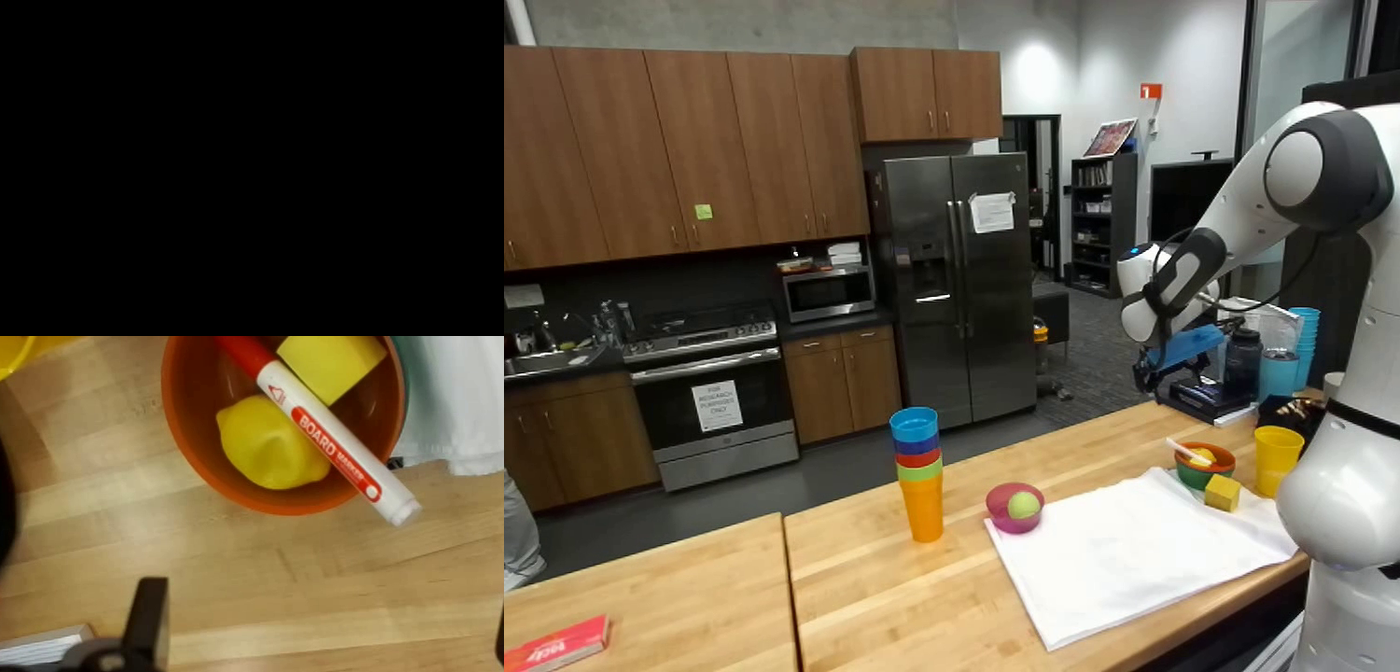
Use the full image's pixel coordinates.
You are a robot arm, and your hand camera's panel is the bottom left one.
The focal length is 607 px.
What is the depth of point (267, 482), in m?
0.315
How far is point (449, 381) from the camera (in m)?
0.297
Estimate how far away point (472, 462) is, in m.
0.308
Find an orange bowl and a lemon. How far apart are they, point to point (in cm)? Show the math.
Orange bowl: at (192, 398), depth ≈ 31.9 cm
Lemon: at (269, 444), depth ≈ 29.8 cm
Difference in the image plane ≈ 4.8 cm
Depth difference = 31.9 - 29.8 = 2.1 cm
Total distance = sqrt(difference in the image plane^2 + depth difference^2) = sqrt(4.8^2 + 2.1^2) = 5.2 cm
